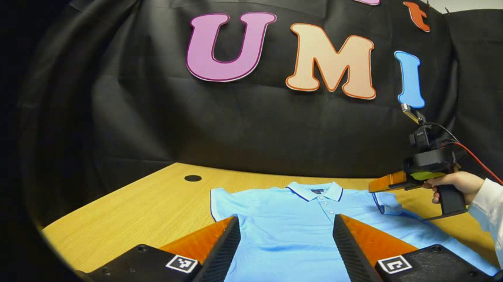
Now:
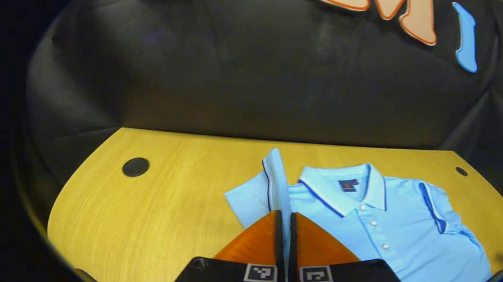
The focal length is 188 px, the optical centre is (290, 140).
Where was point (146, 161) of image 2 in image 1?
[199, 177]
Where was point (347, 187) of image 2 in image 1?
[316, 192]
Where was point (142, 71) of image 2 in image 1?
[198, 128]
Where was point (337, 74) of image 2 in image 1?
[307, 130]
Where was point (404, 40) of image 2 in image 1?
[349, 101]
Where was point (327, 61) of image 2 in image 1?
[300, 124]
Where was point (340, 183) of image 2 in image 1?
[312, 190]
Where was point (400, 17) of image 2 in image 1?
[342, 86]
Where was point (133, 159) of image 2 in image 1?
[190, 175]
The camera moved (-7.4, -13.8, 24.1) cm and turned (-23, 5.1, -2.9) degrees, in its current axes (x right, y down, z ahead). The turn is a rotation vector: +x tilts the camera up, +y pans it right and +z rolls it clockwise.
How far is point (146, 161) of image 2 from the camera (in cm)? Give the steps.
Match in image 1: (199, 177)
Lens distortion: too large to triangulate
Depth ≈ 25.2 cm
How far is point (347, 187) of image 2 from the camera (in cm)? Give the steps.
Match in image 1: (316, 192)
Lens distortion: too large to triangulate
Depth ≈ 29.5 cm
